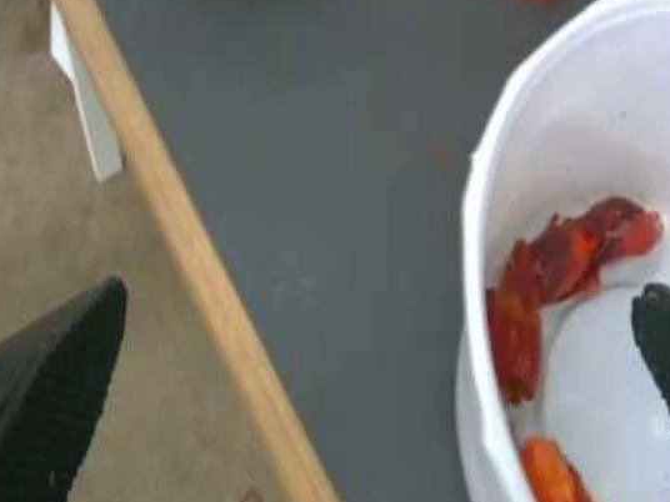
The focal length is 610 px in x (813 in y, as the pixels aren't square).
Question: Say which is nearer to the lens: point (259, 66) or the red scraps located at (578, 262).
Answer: the red scraps located at (578, 262)

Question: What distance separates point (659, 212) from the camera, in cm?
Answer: roughly 31.6cm

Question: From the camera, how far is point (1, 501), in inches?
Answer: roughly 3.0in

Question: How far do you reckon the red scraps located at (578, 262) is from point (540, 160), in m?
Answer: roughly 0.043m

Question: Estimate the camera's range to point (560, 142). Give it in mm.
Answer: roughly 276mm

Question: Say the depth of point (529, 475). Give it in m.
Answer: roughly 0.251m

